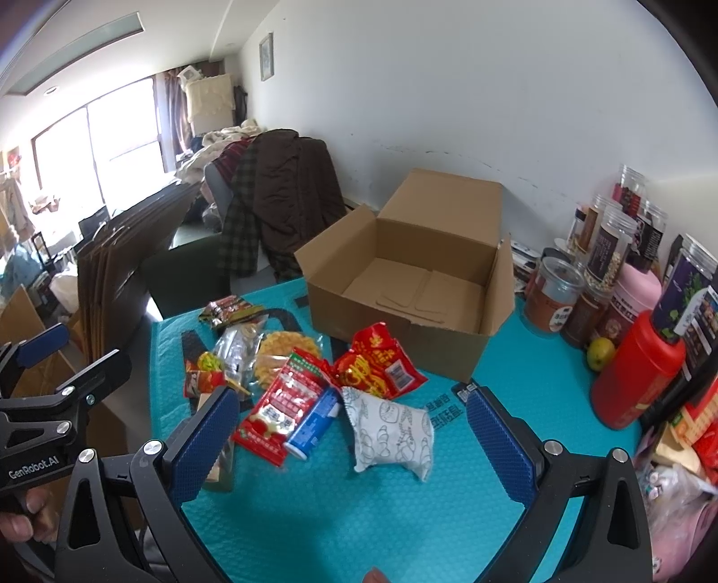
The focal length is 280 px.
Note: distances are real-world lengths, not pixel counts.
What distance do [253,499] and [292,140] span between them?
3.228ft

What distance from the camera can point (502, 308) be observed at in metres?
0.276

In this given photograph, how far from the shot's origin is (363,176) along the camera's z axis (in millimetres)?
1016

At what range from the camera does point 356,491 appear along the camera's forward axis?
8.98 inches

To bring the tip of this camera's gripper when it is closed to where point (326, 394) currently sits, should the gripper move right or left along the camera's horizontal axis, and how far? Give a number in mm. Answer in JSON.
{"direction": "left", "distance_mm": 30}

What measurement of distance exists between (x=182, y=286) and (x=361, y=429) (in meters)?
1.037

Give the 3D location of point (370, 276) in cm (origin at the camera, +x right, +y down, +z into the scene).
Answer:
(3.0, -5.3, 49.9)

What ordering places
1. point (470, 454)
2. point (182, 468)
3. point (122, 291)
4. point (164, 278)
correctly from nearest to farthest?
point (182, 468) → point (470, 454) → point (122, 291) → point (164, 278)

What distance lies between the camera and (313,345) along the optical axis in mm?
351

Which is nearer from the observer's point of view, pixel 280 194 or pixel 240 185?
pixel 240 185

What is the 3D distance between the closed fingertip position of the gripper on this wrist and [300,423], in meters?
0.171

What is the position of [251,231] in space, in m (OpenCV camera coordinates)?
(-0.334, -0.244, 0.832)

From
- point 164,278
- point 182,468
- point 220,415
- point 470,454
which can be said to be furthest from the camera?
point 164,278

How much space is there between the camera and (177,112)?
2053mm

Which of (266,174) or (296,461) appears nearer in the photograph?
(296,461)

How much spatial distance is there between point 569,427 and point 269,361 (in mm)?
398

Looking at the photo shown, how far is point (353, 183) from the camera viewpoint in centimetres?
109.5

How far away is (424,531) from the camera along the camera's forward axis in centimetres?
19.0

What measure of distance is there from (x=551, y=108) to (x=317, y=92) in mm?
1095

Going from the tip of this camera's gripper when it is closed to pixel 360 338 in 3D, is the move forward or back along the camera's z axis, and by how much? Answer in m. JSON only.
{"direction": "forward", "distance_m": 0.165}

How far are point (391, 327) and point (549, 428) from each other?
0.248 m

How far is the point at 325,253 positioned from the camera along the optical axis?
38.3 centimetres

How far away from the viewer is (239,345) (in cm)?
33.0

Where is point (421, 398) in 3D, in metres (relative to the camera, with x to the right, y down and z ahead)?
(0.081, 0.110, 0.312)

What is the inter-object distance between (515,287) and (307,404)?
1.483 feet

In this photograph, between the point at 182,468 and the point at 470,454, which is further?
the point at 470,454

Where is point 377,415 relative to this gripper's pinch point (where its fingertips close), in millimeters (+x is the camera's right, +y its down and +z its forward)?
(20, 62, 108)
